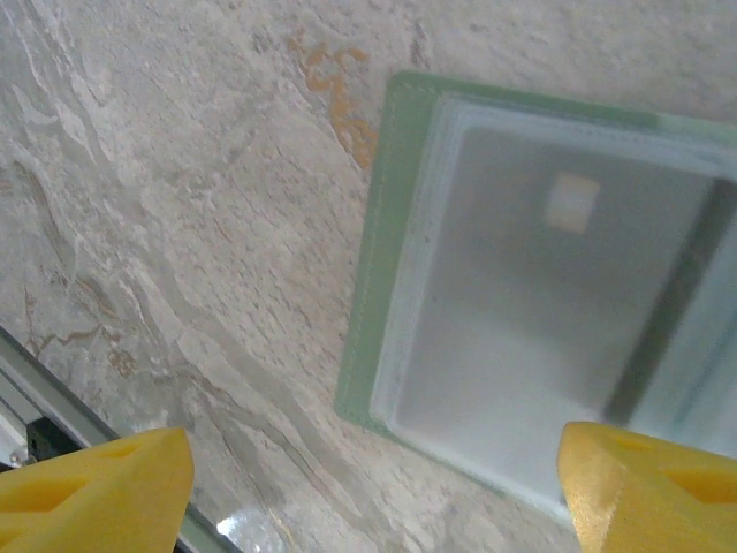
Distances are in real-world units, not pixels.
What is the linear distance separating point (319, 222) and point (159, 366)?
0.122 metres

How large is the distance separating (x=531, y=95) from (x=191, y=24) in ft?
0.372

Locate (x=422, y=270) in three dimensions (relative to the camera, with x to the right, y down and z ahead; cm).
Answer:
(1.5, -0.2, 12.7)

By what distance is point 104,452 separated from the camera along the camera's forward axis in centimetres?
8.0

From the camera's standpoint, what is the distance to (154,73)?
6.33 inches

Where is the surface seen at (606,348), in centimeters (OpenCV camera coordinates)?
(5.6, 1.7, 10.7)

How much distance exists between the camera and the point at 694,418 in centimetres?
10.0

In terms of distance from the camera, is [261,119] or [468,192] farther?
[261,119]

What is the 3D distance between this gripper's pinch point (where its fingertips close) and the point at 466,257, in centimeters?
5.4

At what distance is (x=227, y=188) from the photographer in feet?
0.516

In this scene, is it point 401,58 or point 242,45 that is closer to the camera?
point 401,58

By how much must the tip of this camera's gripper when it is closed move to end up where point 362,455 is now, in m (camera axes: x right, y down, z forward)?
(-0.004, 0.027, 0.064)

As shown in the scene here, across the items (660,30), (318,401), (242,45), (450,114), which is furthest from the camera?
(318,401)

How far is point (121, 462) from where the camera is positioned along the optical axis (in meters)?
0.075

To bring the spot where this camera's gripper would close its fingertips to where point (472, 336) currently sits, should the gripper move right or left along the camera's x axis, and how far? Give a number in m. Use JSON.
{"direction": "right", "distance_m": 0.027}

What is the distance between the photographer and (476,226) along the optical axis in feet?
0.379

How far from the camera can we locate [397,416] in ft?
0.474

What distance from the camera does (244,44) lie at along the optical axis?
0.138m

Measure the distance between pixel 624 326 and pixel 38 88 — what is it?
0.821 ft

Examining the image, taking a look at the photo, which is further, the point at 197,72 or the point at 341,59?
the point at 197,72

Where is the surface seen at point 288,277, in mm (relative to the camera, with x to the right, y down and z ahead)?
(-28, 0, 153)

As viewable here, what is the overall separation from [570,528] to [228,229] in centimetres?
14.3

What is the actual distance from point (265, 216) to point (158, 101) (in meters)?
0.062

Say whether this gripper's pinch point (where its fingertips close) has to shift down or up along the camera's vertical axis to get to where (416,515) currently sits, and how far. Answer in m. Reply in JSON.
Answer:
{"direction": "down", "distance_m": 0.045}

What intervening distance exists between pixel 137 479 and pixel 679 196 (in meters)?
0.116

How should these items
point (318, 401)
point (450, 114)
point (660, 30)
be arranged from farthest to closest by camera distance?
point (318, 401) → point (450, 114) → point (660, 30)

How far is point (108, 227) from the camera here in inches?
7.92
